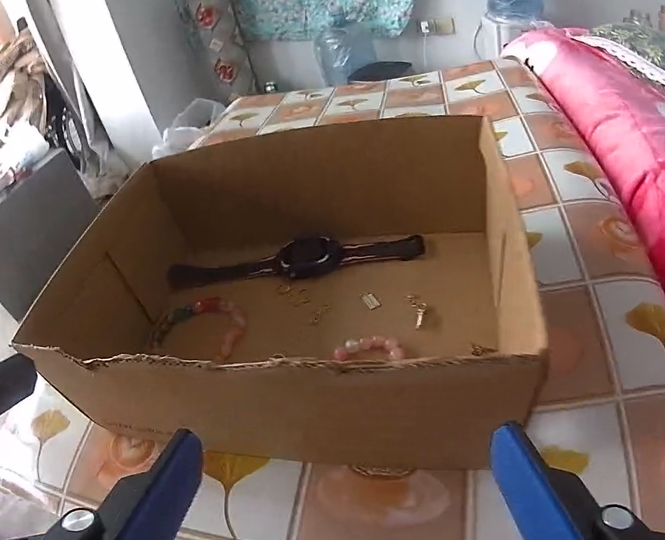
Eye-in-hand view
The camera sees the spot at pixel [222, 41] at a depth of 176.4 centimetres.
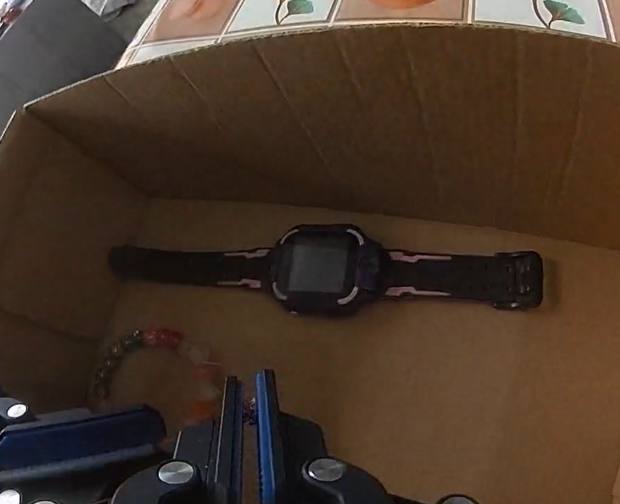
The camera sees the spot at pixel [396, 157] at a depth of 15.9 centimetres.
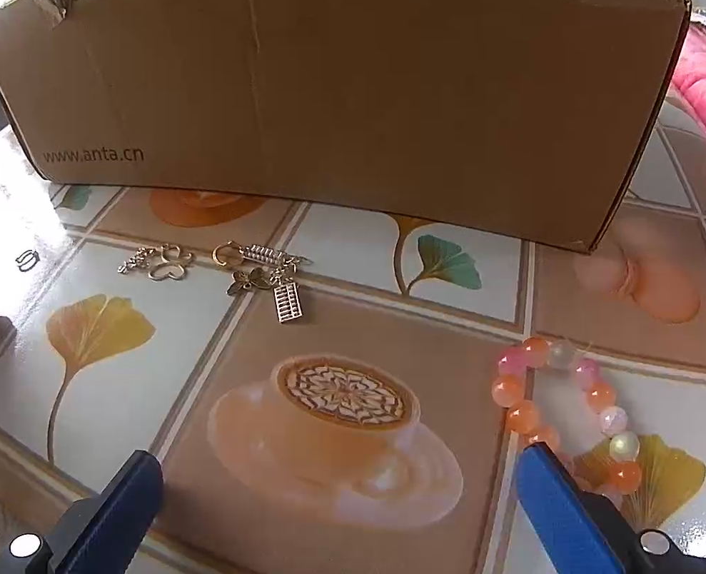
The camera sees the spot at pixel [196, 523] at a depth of 10.0 centimetres.
